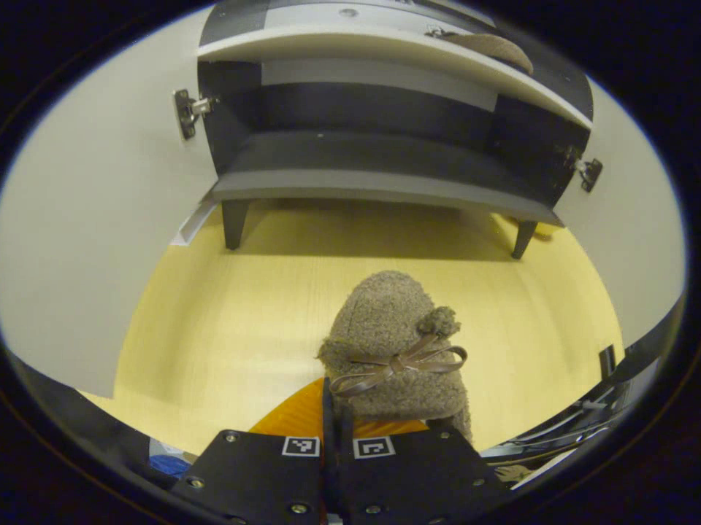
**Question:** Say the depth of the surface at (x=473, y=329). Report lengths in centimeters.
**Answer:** It's roughly 26.5 centimeters from the lens.

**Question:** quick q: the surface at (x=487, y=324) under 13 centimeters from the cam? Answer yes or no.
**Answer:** No.

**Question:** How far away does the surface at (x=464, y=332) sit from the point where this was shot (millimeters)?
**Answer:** I'd estimate 263 millimeters.

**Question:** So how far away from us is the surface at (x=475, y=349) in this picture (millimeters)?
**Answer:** Close to 248 millimeters.

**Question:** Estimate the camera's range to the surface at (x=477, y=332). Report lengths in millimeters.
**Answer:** Looks like 263 millimeters.

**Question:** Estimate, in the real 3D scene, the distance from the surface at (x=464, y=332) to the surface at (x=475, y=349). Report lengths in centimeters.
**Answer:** Close to 3.2 centimeters.

